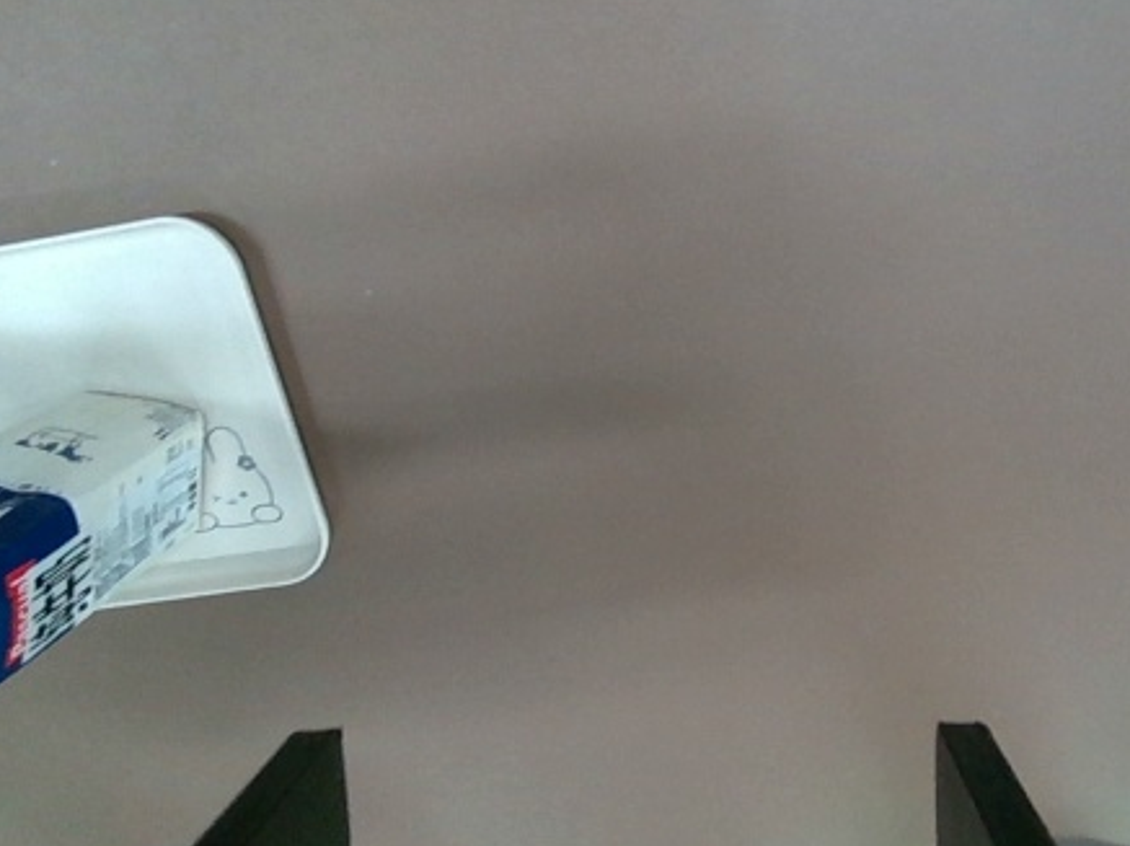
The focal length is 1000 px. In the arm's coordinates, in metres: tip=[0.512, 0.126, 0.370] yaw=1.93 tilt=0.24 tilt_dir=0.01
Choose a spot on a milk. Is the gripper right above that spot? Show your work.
Milk: at (29, 542)
Where the gripper would land: (737, 251)
Gap right in the picture ≈ -0.300 m
Gap up in the picture ≈ -0.098 m
Picture right, in the arm's axes = (cos(yaw), sin(yaw)) = (cos(1.93), sin(1.93)) = (-0.352, 0.936)
Picture up, in the arm's axes = (-sin(yaw), cos(yaw)) = (-0.936, -0.352)
Move = gap right · picture right + gap up · picture up = -0.300 · (-0.352, 0.936) + (-0.098) · (-0.936, -0.352) = (0.197, -0.246) m
Goal = tip + move = (0.512, 0.126) + (0.197, -0.246) = (0.709, -0.120) m
Length of the move = √(0.197² + (-0.246)²) = 0.315 m
Lined up (within 0.02 m)? 0.315 ≥ 0.02, so no
